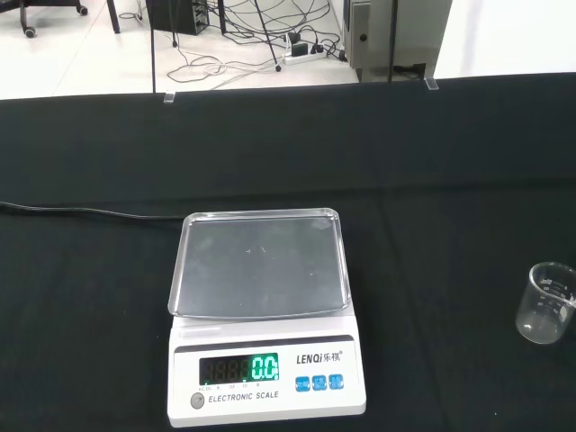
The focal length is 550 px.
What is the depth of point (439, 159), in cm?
86.7
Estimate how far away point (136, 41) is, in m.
2.956
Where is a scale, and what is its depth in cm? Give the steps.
Position in the image: (263, 319)
Edges: (173, 321), (353, 308)
Apparent span = sqrt((353 - 173)^2 + (321 - 308)^2) = 180 px
Actual span: about 18.4 cm
Depth = focal length * actual span / apparent span = 550 * 18.4 / 180 = 56.2 cm
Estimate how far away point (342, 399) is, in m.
0.526
